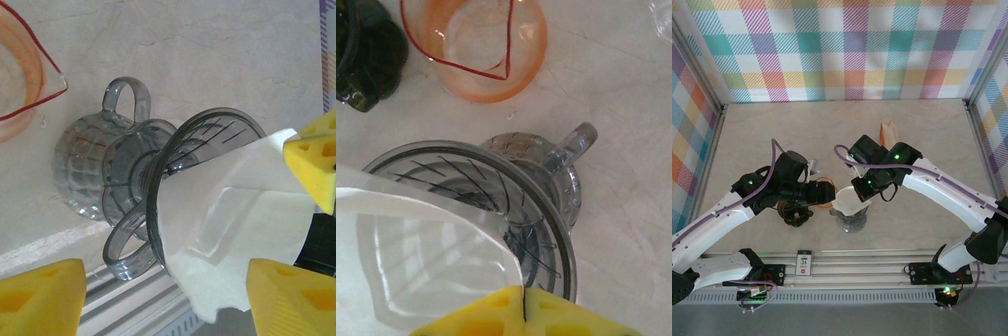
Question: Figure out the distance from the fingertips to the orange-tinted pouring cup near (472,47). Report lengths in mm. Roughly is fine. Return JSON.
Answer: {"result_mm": 249}

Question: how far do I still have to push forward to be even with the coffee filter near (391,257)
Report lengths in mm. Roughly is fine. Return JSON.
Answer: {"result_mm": 22}

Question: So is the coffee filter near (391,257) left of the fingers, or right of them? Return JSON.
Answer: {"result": "left"}

